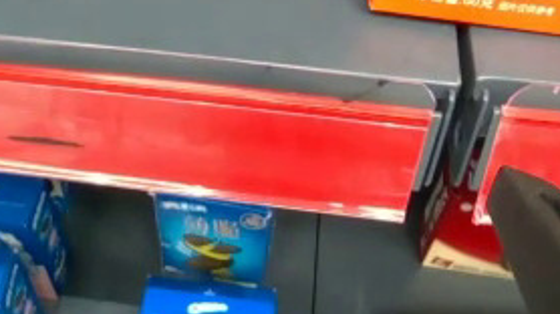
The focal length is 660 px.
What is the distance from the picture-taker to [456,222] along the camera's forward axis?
1.923 feet

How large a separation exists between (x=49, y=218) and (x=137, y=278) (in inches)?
4.25

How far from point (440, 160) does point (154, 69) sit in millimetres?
98

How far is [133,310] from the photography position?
57.8 cm

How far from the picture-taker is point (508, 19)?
0.732 feet

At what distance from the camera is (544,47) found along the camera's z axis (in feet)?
0.73

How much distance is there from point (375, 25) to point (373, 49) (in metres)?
0.01

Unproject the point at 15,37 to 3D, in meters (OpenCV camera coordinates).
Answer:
(-0.088, -0.040, 0.213)

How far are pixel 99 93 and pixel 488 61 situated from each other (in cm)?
12.3

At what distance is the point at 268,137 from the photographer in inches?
8.49

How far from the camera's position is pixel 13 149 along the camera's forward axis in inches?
8.85

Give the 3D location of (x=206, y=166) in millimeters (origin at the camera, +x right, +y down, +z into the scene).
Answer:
(-25, 3, 222)

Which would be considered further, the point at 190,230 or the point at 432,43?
the point at 190,230

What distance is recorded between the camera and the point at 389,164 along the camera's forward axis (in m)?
0.22

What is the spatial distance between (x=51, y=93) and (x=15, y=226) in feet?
1.03

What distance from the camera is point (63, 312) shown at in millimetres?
571

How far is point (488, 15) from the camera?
8.75 inches

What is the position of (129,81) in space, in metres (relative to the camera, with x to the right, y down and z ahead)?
(-0.049, -0.024, 0.210)

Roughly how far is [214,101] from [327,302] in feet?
1.40

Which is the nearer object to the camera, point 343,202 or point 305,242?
point 343,202
